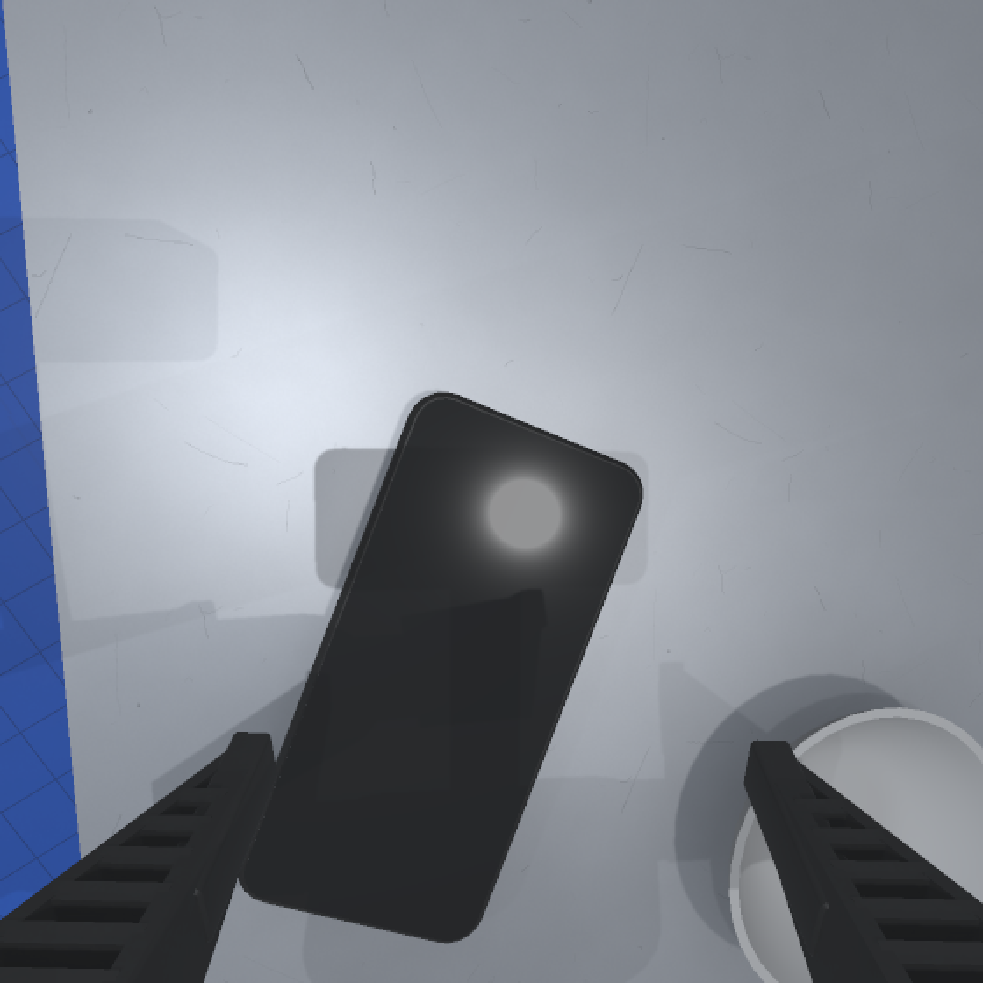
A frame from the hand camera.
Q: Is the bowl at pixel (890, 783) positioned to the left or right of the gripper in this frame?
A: right
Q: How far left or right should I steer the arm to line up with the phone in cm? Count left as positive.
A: 1.9
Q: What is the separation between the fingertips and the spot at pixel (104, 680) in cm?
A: 12.8
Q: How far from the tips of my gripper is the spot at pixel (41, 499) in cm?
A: 14.5
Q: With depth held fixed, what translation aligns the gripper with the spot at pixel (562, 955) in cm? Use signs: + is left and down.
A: -1.9, 13.3
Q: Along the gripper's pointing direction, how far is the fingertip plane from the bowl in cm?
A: 8.8
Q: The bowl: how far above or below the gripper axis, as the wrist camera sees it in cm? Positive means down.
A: 9.3
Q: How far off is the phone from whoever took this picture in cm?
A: 20.7
